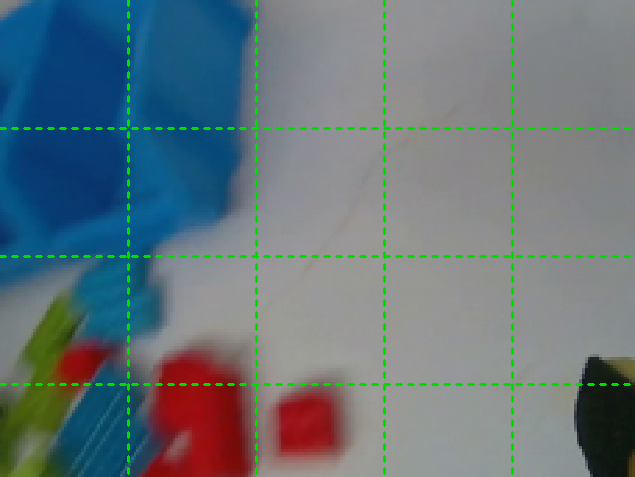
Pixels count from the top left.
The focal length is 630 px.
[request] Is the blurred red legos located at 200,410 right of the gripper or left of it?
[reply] left
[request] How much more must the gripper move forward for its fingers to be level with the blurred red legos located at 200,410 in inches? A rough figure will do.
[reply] about 7 inches
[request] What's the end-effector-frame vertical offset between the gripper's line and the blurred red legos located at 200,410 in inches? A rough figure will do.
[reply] down 9 inches
